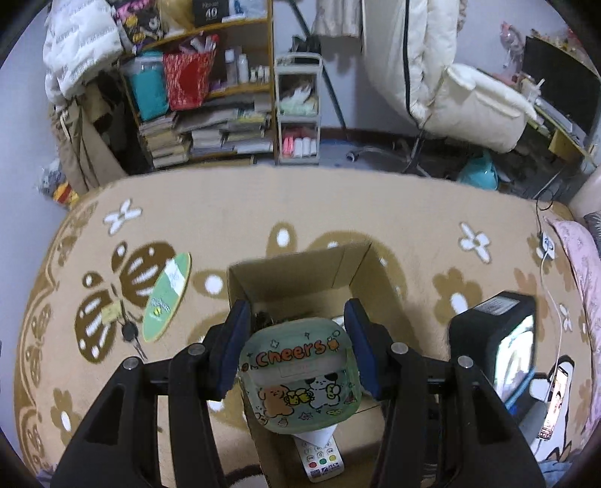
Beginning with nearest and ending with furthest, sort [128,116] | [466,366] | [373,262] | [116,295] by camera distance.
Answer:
[466,366], [373,262], [116,295], [128,116]

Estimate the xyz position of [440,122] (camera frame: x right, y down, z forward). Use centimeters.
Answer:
(42.5, -36.5, 51.8)

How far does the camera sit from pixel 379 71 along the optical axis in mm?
605

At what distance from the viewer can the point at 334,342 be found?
0.096 m

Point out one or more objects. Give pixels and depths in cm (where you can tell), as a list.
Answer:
- white remote (323, 454)
- black car key (130, 332): 25.8 cm
- open cardboard box (301, 270): 24.2 cm
- yellow tag (109, 312): 26.9 cm
- pale green case (301, 372): 9.2 cm
- green oval card (167, 293): 28.9 cm

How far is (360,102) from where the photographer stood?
1112 millimetres

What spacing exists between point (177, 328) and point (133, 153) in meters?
1.218

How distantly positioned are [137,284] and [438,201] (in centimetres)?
59.1

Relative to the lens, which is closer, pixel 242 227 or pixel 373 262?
pixel 373 262

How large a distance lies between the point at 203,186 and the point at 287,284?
0.296 meters

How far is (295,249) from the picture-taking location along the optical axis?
34.4 cm

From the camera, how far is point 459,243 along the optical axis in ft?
1.160

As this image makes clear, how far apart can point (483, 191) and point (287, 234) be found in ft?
1.776

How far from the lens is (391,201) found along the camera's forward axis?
1.365 ft

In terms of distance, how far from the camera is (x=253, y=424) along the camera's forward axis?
0.140m

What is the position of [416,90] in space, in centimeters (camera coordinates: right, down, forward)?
(35.6, -46.1, 50.6)

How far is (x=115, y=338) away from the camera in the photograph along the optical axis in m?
0.248

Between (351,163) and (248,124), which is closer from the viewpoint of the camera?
(248,124)
